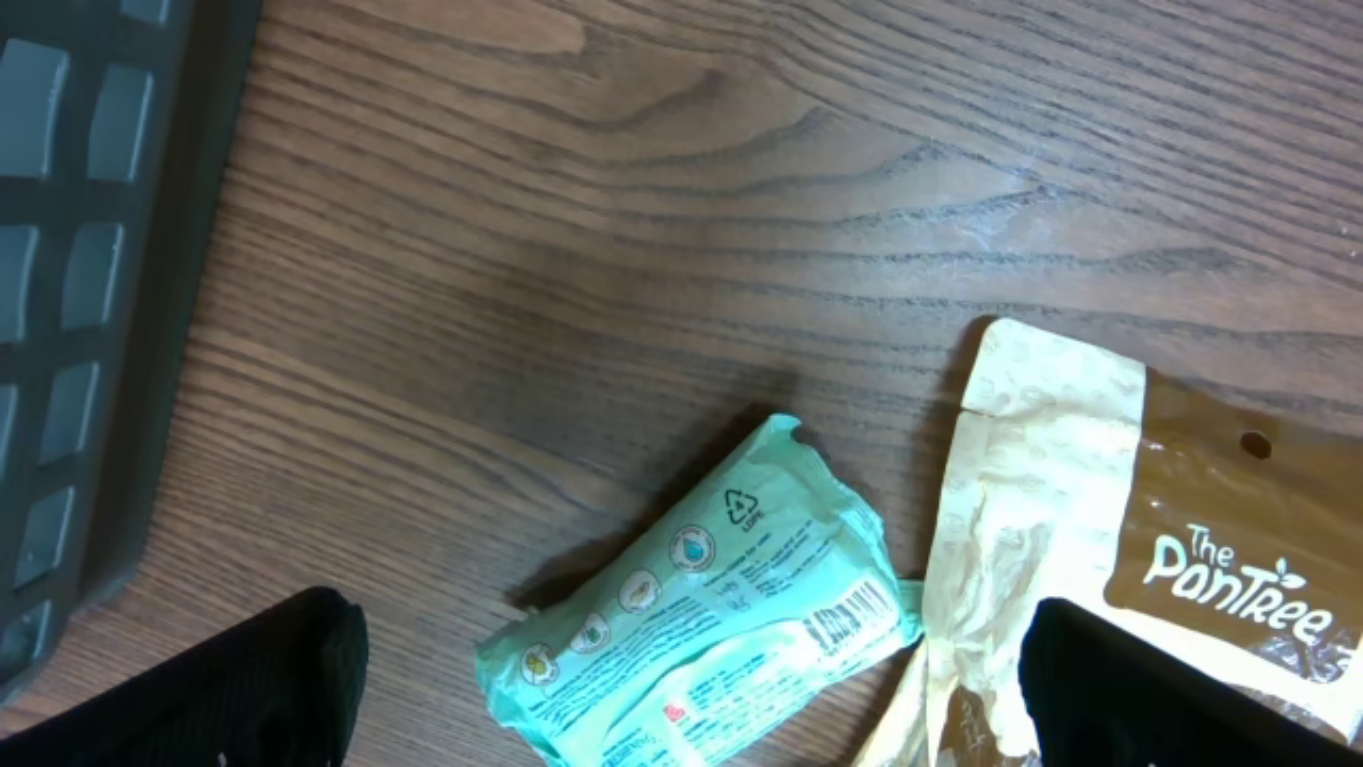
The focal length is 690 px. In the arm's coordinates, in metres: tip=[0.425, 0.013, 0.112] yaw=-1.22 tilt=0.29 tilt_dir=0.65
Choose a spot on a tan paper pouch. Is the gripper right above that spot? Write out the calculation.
Tan paper pouch: pixel (1108, 533)
Spot straight below the gripper: (715, 428)
Error right in the picture ≈ 0.100 m
Error up in the picture ≈ -0.015 m
Picture right, in the arm's axes = (cos(yaw), sin(yaw)) = (cos(-1.22), sin(-1.22)) = (0.344, -0.939)
Picture up, in the arm's axes = (-sin(yaw), cos(yaw)) = (0.939, 0.344)
Move = error right × picture right + error up × picture up = 0.100 × (0.344, -0.939) + (-0.015) × (0.939, 0.344) = (0.020, -0.099) m
Goal = tip + move = (0.425, 0.013) + (0.020, -0.099) = (0.445, -0.086) m
Length of the move = √(0.020² + (-0.099)²) = 0.101 m
Lined up (within 0.02 m)? 0.101 ≥ 0.02, so no
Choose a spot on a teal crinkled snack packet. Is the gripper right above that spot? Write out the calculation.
Teal crinkled snack packet: pixel (703, 618)
Spot straight below the gripper: (715, 428)
Error right in the picture ≈ 0.000 m
Error up in the picture ≈ -0.048 m
Picture right, in the arm's axes = (cos(yaw), sin(yaw)) = (cos(-1.22), sin(-1.22)) = (0.344, -0.939)
Picture up, in the arm's axes = (-sin(yaw), cos(yaw)) = (0.939, 0.344)
Move = error right × picture right + error up × picture up = 0.000 × (0.344, -0.939) + (-0.048) × (0.939, 0.344) = (-0.045, -0.017) m
Goal = tip + move = (0.425, 0.013) + (-0.045, -0.017) = (0.380, -0.004) m
Length of the move = √((-0.045)² + (-0.017)²) = 0.048 m
Lined up (within 0.02 m)? 0.048 ≥ 0.02, so no
